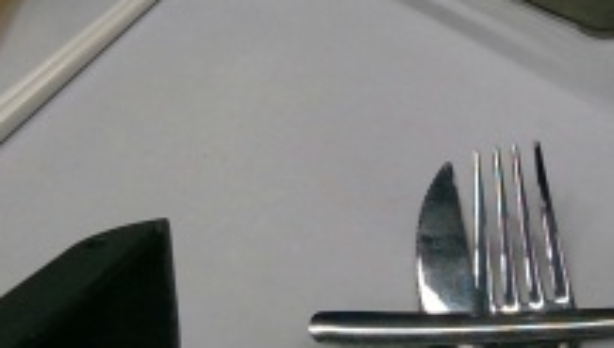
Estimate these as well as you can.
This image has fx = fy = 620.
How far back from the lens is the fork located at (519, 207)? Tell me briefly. Close to 16.6 centimetres.
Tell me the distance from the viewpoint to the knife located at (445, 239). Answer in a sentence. Its depth is about 16.6 centimetres.
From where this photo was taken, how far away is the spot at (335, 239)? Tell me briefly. 17.9 centimetres, roughly.
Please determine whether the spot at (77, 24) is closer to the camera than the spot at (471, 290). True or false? False
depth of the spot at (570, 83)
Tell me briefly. Depth: 20.1 centimetres.
